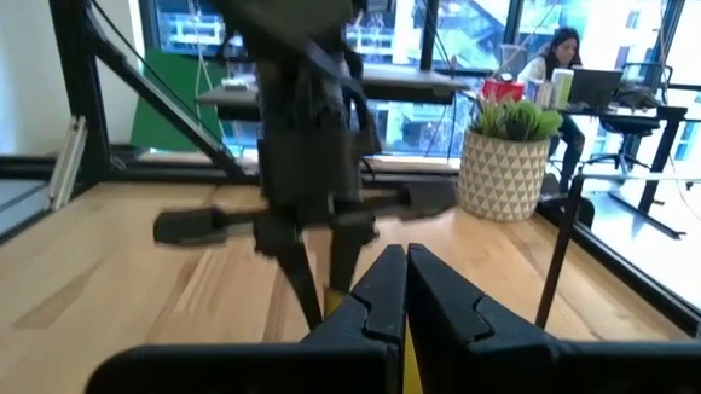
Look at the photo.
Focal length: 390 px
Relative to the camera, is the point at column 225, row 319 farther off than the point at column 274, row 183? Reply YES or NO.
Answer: YES
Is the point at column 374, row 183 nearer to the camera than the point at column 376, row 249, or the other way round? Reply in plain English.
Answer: Between the point at column 376, row 249 and the point at column 374, row 183, the one closer to the camera is the point at column 376, row 249.
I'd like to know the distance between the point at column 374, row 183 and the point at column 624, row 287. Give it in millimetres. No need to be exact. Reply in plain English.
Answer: The point at column 374, row 183 and the point at column 624, row 287 are 408 mm apart.
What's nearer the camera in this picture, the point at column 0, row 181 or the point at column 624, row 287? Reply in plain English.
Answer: Of the point at column 0, row 181 and the point at column 624, row 287, nearest the camera position is the point at column 624, row 287.
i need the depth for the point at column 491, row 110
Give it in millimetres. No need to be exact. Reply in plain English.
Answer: From the lens, the point at column 491, row 110 is about 598 mm away.
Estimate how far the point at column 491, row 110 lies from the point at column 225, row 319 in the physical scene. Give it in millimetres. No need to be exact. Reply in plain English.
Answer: From the point at column 225, row 319 to the point at column 491, row 110 it is 477 mm.
